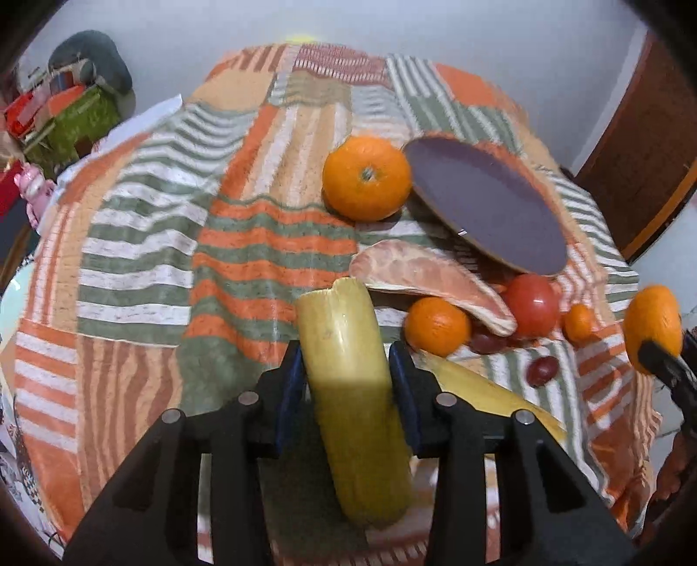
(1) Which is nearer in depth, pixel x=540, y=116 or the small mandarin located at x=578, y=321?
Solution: The small mandarin located at x=578, y=321
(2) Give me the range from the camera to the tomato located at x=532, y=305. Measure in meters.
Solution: 0.136 m
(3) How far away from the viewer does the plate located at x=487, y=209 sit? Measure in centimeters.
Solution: 22.0 cm
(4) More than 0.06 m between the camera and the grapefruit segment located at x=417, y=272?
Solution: Yes
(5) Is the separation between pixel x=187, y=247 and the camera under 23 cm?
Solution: Yes
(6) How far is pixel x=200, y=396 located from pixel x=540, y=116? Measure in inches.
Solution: 77.9 in
